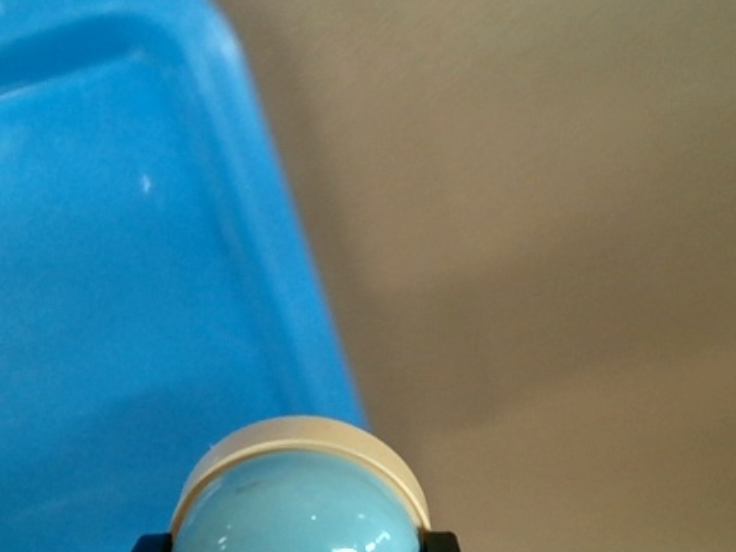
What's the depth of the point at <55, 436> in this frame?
The point at <55, 436> sits about 24.7cm away.
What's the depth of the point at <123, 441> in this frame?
The point at <123, 441> sits about 25.3cm away.
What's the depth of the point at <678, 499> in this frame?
The point at <678, 499> sits about 31.5cm away.
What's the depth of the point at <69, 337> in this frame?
The point at <69, 337> sits about 23.9cm away.
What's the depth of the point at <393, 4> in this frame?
The point at <393, 4> sits about 23.4cm away.
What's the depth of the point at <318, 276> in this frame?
The point at <318, 276> sits about 25.4cm away.
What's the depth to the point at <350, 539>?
12.9cm or so.
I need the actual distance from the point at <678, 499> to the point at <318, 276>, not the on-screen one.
I get 20.9cm.
